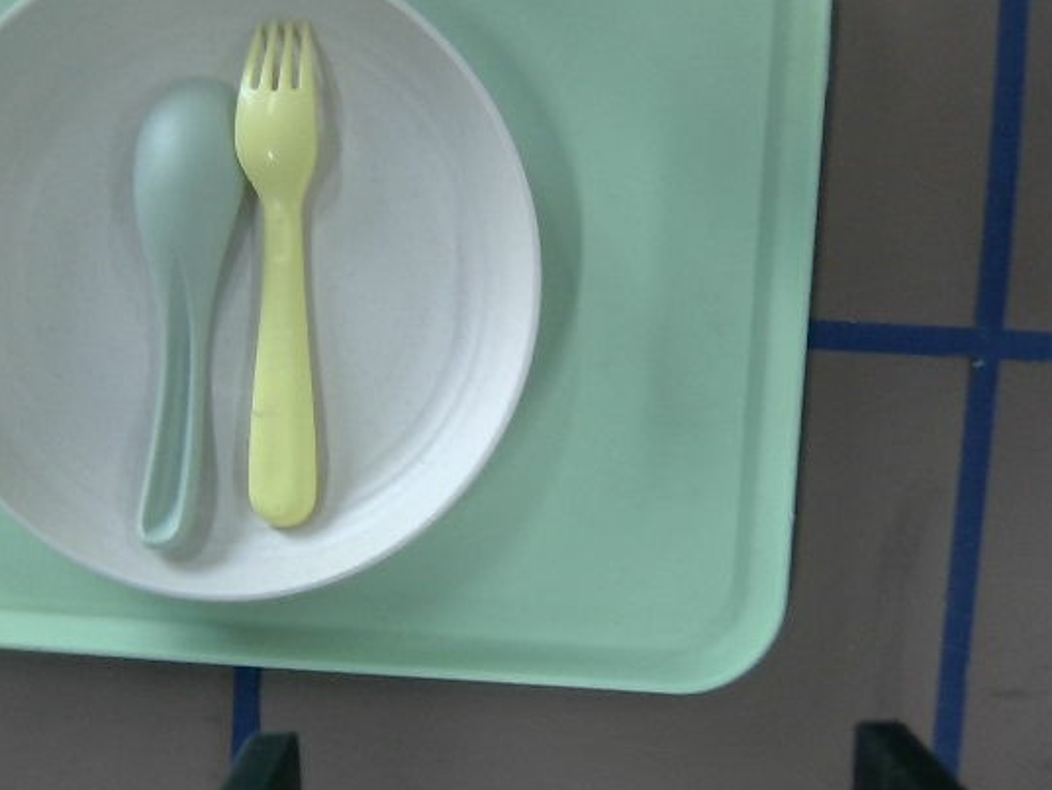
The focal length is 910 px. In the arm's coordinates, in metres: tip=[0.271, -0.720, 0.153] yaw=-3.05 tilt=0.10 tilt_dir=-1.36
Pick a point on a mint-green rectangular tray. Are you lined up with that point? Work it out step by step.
Mint-green rectangular tray: pixel (614, 555)
Where the gripper would land: (549, 589)
Gap right in the image ≈ 0.022 m
Gap up in the image ≈ 0.011 m
Image right, in the arm's axes = (cos(yaw), sin(yaw)) = (cos(-3.05), sin(-3.05)) = (-0.996, -0.091)
Image up, in the arm's axes = (-sin(yaw), cos(yaw)) = (0.091, -0.996)
Move = gap right · image right + gap up · image up = 0.022 · (-0.996, -0.091) + 0.011 · (0.091, -0.996) = (-0.021, -0.013) m
New position = tip + move = (0.271, -0.720) + (-0.021, -0.013) = (0.250, -0.733) m
Length of the move = √((-0.021)² + (-0.013)²) = 0.025 m
Lined up (within 0.02 m)? 0.025 ≥ 0.02, so no
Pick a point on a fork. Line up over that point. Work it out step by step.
Fork: pixel (275, 118)
Where the gripper would land: (549, 589)
Gap right in the image ≈ -0.080 m
Gap up in the image ≈ 0.152 m
Image right, in the arm's axes = (cos(yaw), sin(yaw)) = (cos(-3.05), sin(-3.05)) = (-0.996, -0.091)
Image up, in the arm's axes = (-sin(yaw), cos(yaw)) = (0.091, -0.996)
Move = gap right · image right + gap up · image up = -0.080 · (-0.996, -0.091) + 0.152 · (0.091, -0.996) = (0.094, -0.144) m
New position = tip + move = (0.271, -0.720) + (0.094, -0.144) = (0.365, -0.864) m
Length of the move = √(0.094² + (-0.144)²) = 0.172 m
Lined up before the move (within 0.02 m)? 0.172 ≥ 0.02, so no
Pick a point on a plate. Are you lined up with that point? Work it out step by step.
Plate: pixel (26, 308)
Where the gripper would land: (549, 589)
Gap right in the image ≈ -0.168 m
Gap up in the image ≈ 0.098 m
Image right, in the arm's axes = (cos(yaw), sin(yaw)) = (cos(-3.05), sin(-3.05)) = (-0.996, -0.091)
Image up, in the arm's axes = (-sin(yaw), cos(yaw)) = (0.091, -0.996)
Move = gap right · image right + gap up · image up = -0.168 · (-0.996, -0.091) + 0.098 · (0.091, -0.996) = (0.176, -0.082) m
New position = tip + move = (0.271, -0.720) + (0.176, -0.082) = (0.447, -0.802) m
Length of the move = √(0.176² + (-0.082)²) = 0.194 m
Lined up (within 0.02 m)? 0.194 ≥ 0.02, so no
